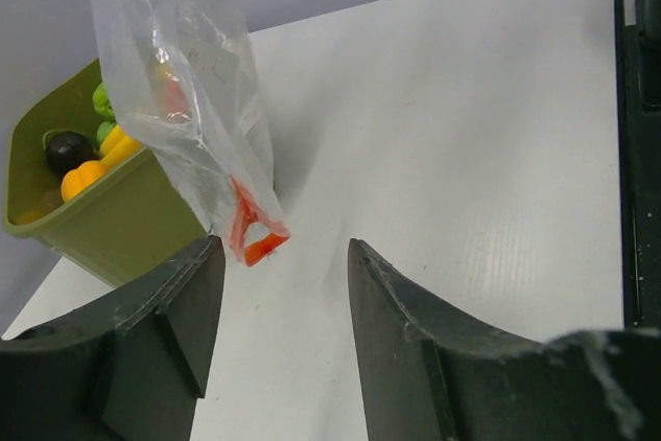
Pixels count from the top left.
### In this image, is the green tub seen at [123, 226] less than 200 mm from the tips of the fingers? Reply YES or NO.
NO.

